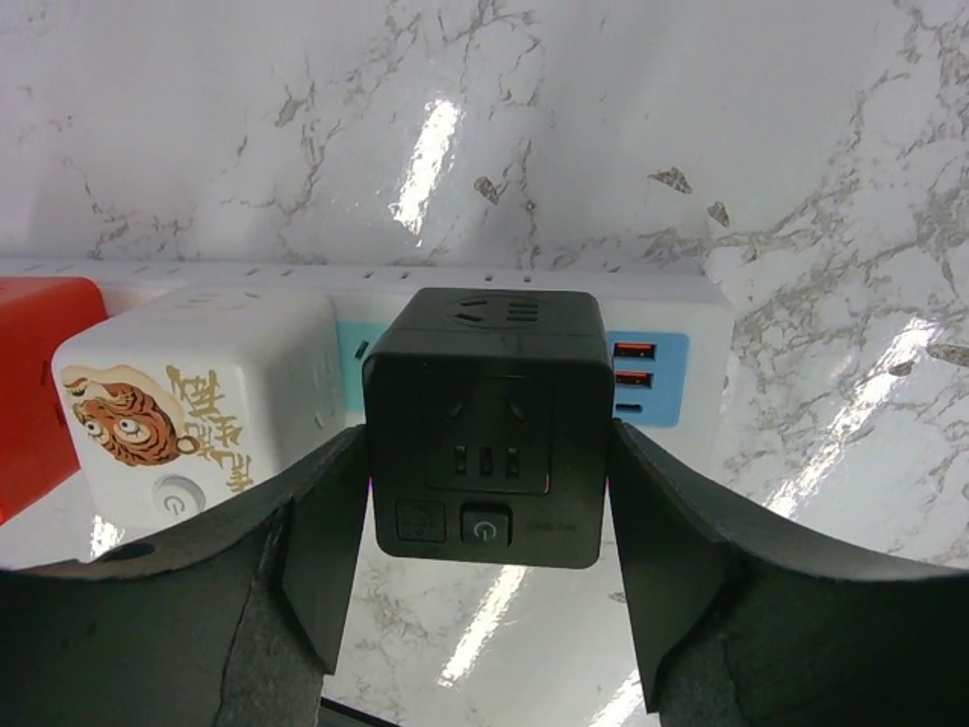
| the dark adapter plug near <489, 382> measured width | 0.056 m. |
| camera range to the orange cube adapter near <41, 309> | 0.177 m. |
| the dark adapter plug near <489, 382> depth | 0.134 m. |
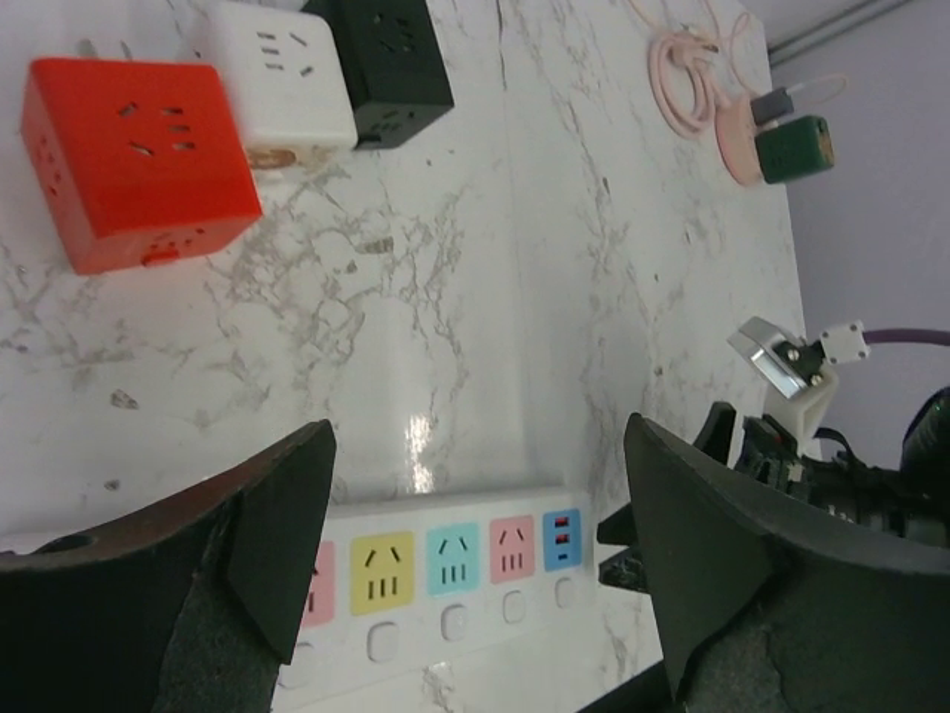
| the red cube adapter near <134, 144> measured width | 0.074 m. |
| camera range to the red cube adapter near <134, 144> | 0.196 m. |
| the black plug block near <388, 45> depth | 0.273 m. |
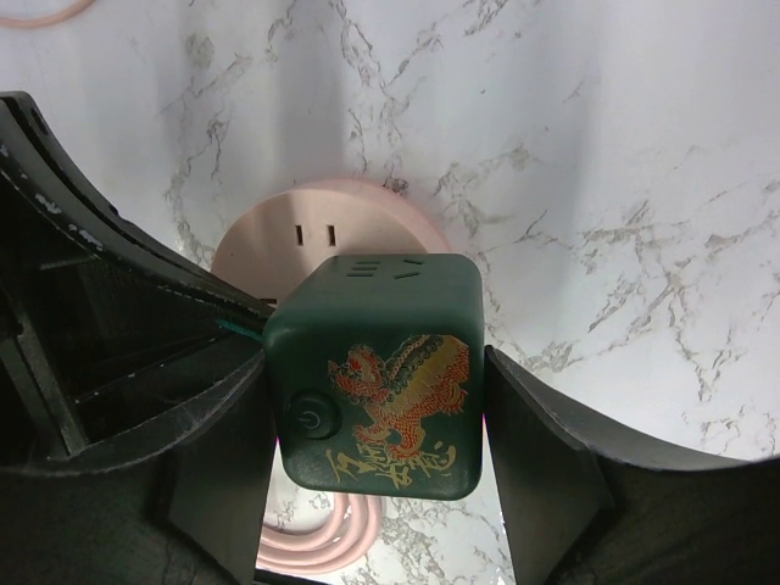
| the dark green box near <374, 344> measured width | 0.055 m. |
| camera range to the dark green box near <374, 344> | 0.115 m. |
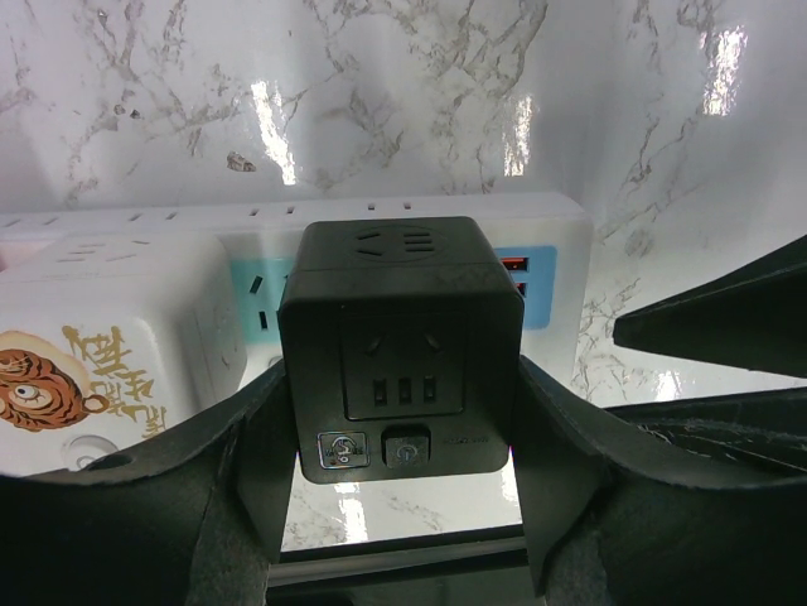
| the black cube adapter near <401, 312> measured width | 0.058 m. |
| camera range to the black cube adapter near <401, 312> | 0.116 m. |
